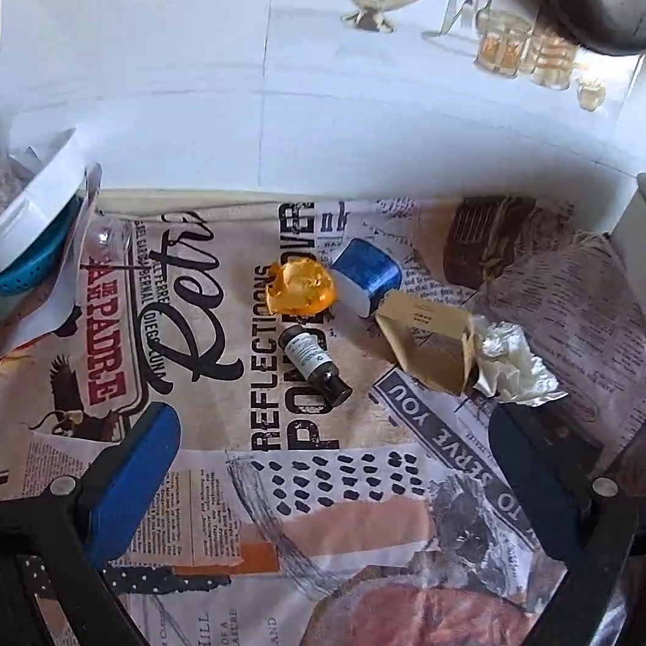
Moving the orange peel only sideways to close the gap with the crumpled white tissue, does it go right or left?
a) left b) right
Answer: b)
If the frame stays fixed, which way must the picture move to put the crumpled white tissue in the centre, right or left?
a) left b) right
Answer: a)
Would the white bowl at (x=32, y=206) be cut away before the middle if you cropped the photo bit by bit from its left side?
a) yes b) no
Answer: a)
